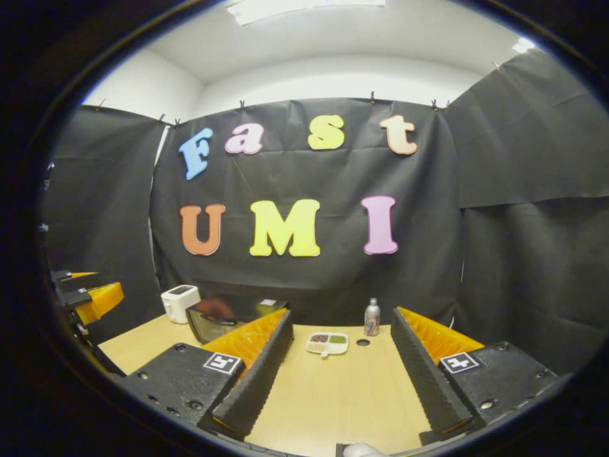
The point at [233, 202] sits 100.0 cm from the camera.
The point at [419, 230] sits 81.0 cm from the camera.
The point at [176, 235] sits 106.5 cm from the camera.
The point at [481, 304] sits 53.2 cm from the camera.
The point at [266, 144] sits 100.3 cm from the camera.
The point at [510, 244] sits 41.3 cm from the camera.
